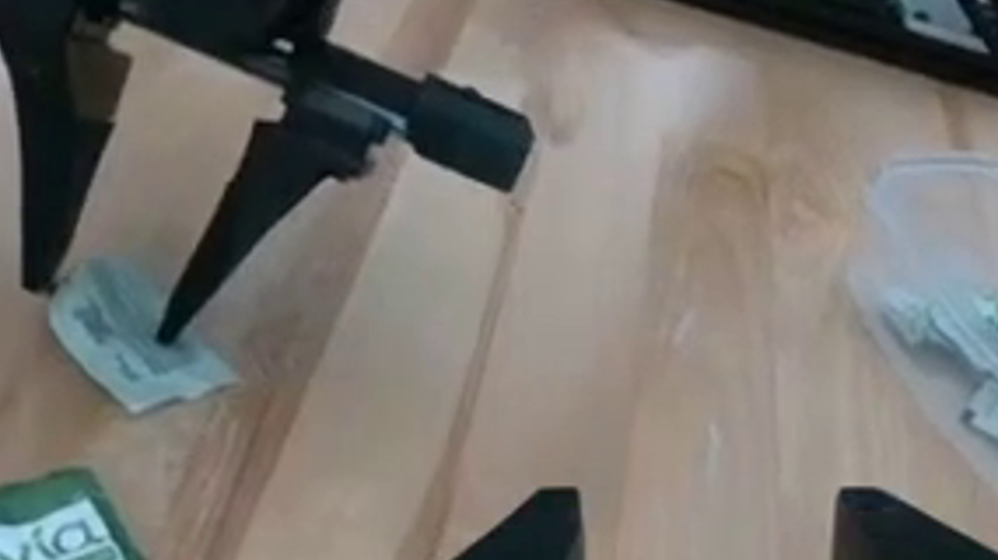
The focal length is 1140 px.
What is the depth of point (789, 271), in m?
0.42
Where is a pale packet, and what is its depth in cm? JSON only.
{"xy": [138, 351], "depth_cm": 31.2}
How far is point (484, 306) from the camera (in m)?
0.37
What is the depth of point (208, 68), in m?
0.42
